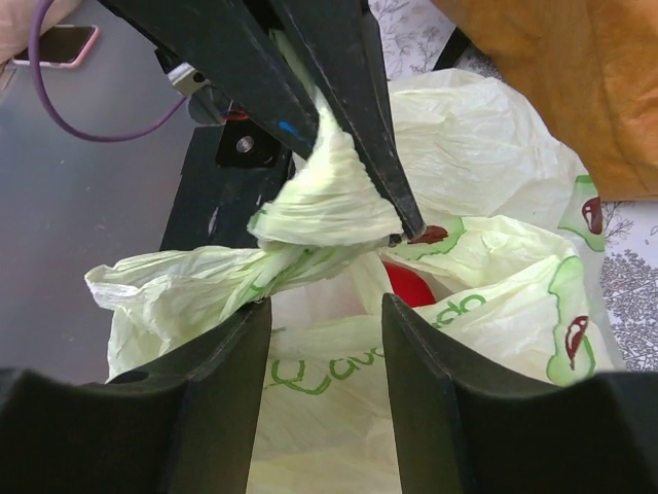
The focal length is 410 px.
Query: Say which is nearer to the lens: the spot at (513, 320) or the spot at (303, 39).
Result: The spot at (303, 39)
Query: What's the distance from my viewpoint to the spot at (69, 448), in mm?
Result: 40 mm
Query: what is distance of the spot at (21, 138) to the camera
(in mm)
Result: 556 mm
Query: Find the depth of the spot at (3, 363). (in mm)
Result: 413 mm
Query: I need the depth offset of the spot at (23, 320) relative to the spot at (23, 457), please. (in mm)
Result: 394 mm
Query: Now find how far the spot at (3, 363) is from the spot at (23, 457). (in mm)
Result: 499 mm
